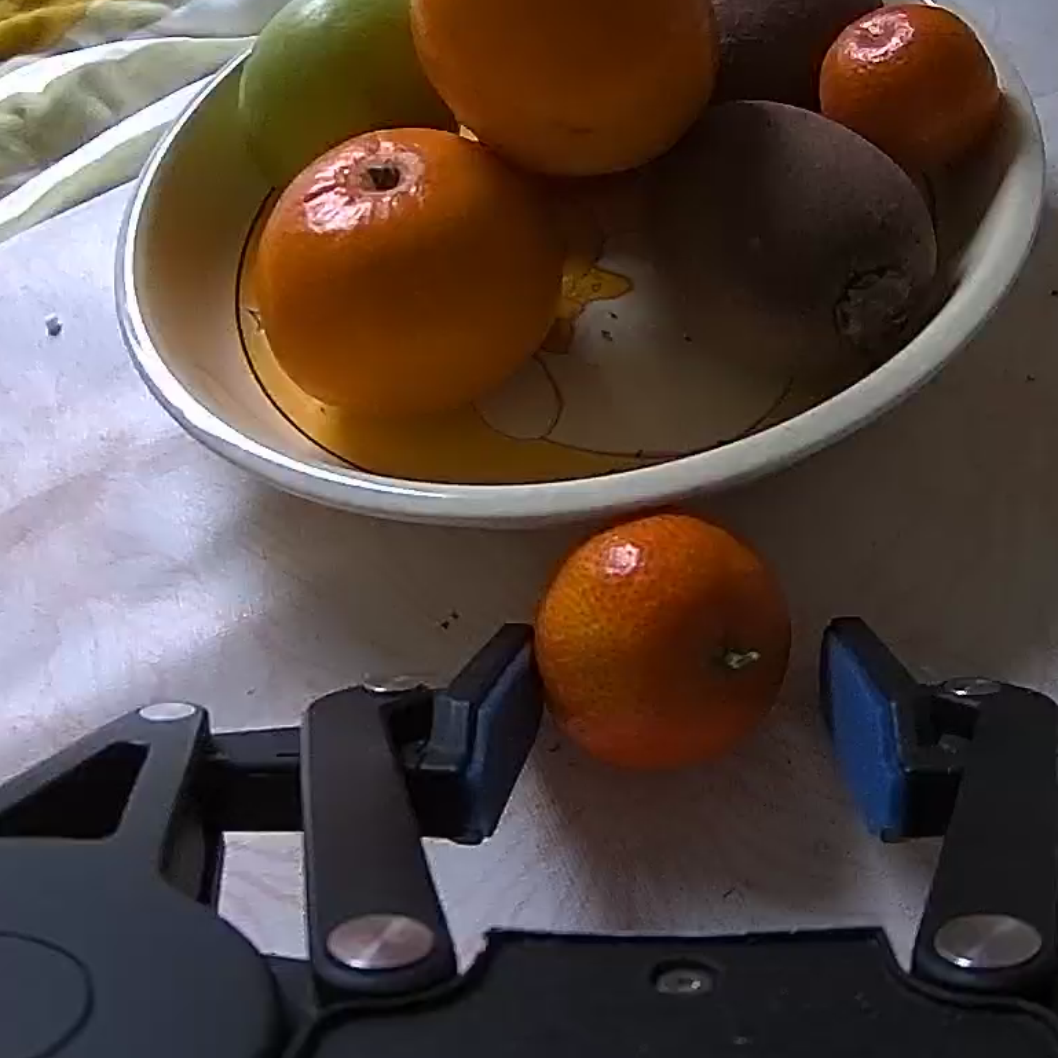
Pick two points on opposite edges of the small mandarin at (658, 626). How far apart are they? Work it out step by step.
True span ≈ 3.6 cm
Endpoints: (634, 519), (691, 765)
Apparent span = √((691 - 634)² + (765 - 519)²) = 253 px
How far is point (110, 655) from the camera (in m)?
0.175
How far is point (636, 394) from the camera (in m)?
0.198
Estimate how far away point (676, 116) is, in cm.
18.4
